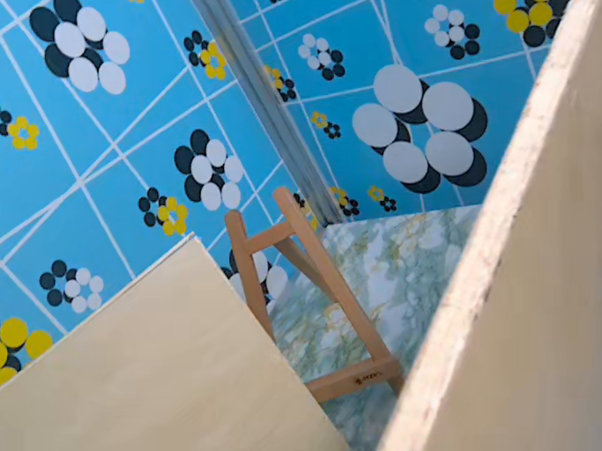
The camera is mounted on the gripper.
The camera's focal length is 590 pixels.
I'd like the distance from the camera to pixel [263, 124]. Answer in m. -> 1.071 meters
I'd like the distance from the camera to pixel [244, 48]. Answer in m. -> 0.997 meters
I'd like the distance from the camera to pixel [76, 291]. Answer in m. -> 0.757 meters
I'd like the distance from the camera to pixel [109, 169]. Answer in m. -> 0.814 meters
I'd like the distance from the camera to pixel [107, 406]. Answer in m. -> 0.515 meters
I'd like the distance from the camera to pixel [174, 296]. Answer in m. -> 0.533 meters
I'd like the distance from the camera to pixel [226, 243]. Answer in m. -> 0.973 meters
Give me the direct distance from pixel [174, 296] to pixel [263, 124]. Answer in m. -> 0.586 meters
